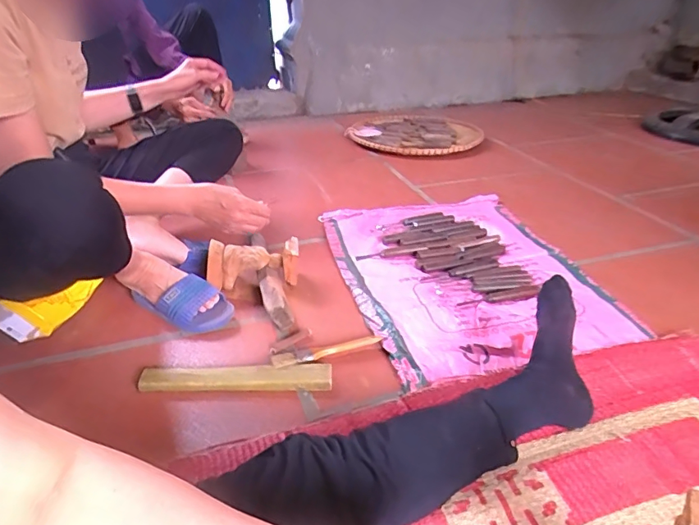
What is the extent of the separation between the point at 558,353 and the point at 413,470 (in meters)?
0.277

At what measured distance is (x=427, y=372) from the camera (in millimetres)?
728

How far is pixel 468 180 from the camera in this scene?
144.4 cm

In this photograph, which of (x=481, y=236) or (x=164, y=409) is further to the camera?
(x=481, y=236)

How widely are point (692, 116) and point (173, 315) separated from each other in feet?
5.856

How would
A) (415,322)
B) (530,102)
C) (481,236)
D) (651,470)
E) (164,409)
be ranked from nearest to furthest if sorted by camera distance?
(651,470) < (164,409) < (415,322) < (481,236) < (530,102)

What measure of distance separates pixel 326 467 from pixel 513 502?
242 millimetres

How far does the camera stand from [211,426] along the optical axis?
0.647m

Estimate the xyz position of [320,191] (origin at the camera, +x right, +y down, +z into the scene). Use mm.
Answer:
(-82, -200, 1335)

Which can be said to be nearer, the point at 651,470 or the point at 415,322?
the point at 651,470

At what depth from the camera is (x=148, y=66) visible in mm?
1427

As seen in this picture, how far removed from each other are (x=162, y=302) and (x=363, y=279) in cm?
37.8

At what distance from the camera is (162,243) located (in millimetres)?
917

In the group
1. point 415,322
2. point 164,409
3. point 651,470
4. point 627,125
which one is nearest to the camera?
point 651,470

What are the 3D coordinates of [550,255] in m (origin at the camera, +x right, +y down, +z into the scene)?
(0.425, -0.015, 1.002)

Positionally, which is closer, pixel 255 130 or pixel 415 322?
pixel 415 322

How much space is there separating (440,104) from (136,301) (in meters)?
1.556

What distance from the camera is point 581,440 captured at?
24.47 inches

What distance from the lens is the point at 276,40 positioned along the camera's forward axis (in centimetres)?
188.6

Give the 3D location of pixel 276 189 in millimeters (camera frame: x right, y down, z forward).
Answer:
(-213, -213, 1374)

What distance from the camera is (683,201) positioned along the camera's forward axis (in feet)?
4.144

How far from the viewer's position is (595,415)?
65.2 centimetres

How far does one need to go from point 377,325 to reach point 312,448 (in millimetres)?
367
